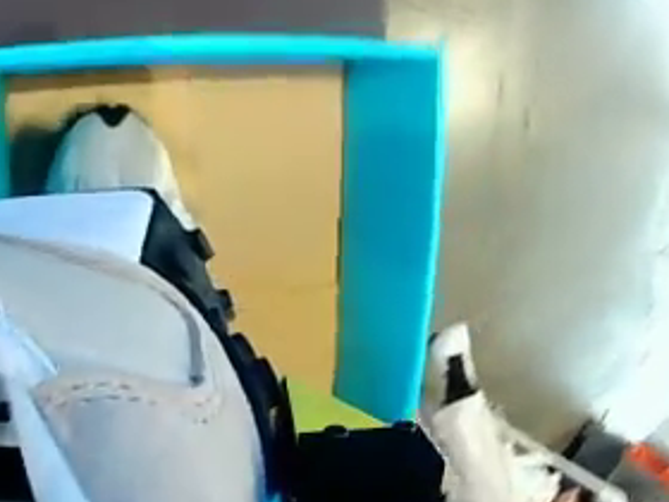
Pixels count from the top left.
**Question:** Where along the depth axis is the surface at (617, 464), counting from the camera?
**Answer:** 2.29 meters

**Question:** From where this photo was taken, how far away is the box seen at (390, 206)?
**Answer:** 0.39 meters

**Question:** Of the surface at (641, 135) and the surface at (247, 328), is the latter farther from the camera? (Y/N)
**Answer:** N

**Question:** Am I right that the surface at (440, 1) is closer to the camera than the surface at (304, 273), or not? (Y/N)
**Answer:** N

